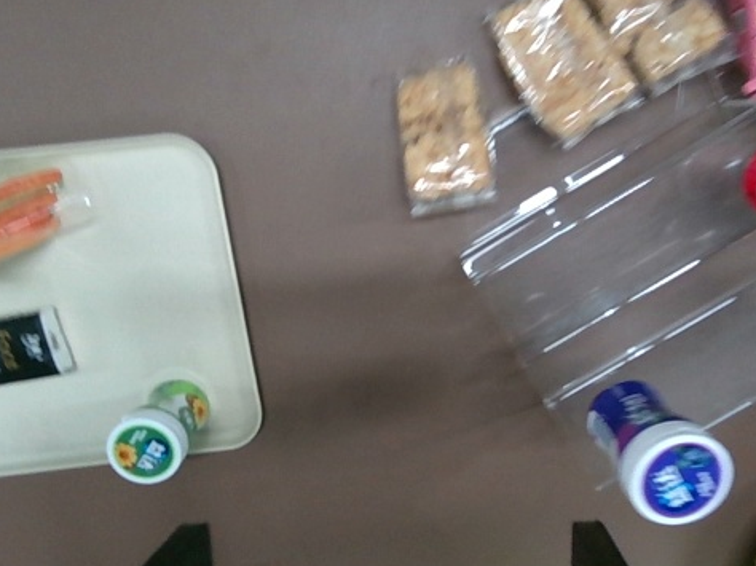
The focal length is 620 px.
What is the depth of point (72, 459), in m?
0.539
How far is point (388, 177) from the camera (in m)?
0.495
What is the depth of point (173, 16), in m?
0.453
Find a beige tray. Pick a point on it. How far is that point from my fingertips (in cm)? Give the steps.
Where the fingertips would meet: at (397, 527), depth ≈ 15.5 cm
Beige tray: at (139, 283), depth ≈ 50.2 cm
Ahead = object depth − fingertip depth = 50.2 − 15.5 = 34.7 cm
Right of the fingertips ≈ -23.4 cm
Down from the fingertips ≈ -8.1 cm
Total distance = √(ahead² + right² + down²) = √(34.7² + (-23.4)² + (-8.1)²) = 42.6 cm
